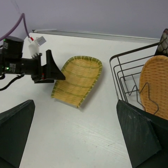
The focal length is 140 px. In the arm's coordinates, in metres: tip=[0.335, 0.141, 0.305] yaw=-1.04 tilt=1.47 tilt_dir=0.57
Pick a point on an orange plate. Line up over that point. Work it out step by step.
Orange plate: pixel (163, 88)
Where the gripper would land: (111, 149)
Offset right in the image ≈ 0.146 m
Offset up in the image ≈ 0.101 m
Image right, in the arm's axes = (cos(yaw), sin(yaw)) = (cos(-1.04), sin(-1.04)) = (0.506, -0.862)
Image up, in the arm's axes = (-sin(yaw), cos(yaw)) = (0.862, 0.506)
Move = offset right × image right + offset up × image up = 0.146 × (0.506, -0.862) + 0.101 × (0.862, 0.506) = (0.161, -0.075) m
New position = tip + move = (0.335, 0.141) + (0.161, -0.075) = (0.496, 0.066) m
Distance to move = √(0.161² + (-0.075)²) = 0.178 m
Lined up before the move (within 0.02 m)? 0.178 ≥ 0.02, so no
